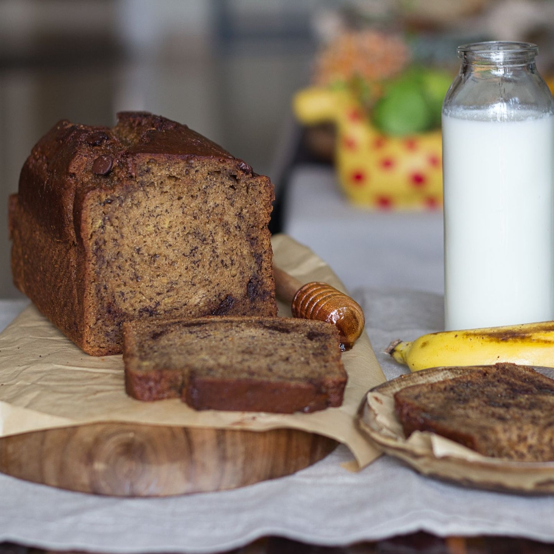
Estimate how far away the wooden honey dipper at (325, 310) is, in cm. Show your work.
Edges: (272, 268), (363, 328)
Physical size ≈ 6.7 cm
Size in pixels = √((363 − 272)² + (328 − 268)²) = 109 px
Focal length ≈ 1870 px
Distance = focal length × physical size / size in pixels = 1870 × 6.7 / 109 = 114.9 cm
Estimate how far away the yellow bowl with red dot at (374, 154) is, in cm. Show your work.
Edges: (295, 94), (442, 205)
Physical size ≈ 14.9 cm
Size in pixels = √((442 − 295)² + (205 − 94)²) = 184 px
Distance = focal length × physical size / size in pixels = 1870 × 14.9 / 184 = 151.4 cm
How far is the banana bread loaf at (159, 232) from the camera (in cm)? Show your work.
Edges: (8, 229), (269, 229)
Physical size ≈ 16.1 cm
Size in pixels = 269 − 8 = 261 px
Distance = focal length × physical size / size in pixels = 1870 × 16.1 / 261 = 115.4 cm
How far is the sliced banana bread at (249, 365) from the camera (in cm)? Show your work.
Edges: (124, 362), (343, 367)
Physical size ≈ 12.4 cm
Size in pixels = √((343 − 124)² + (367 − 362)²) = 219 px
Distance = focal length × physical size / size in pixels = 1870 × 12.4 / 219 = 105.9 cm
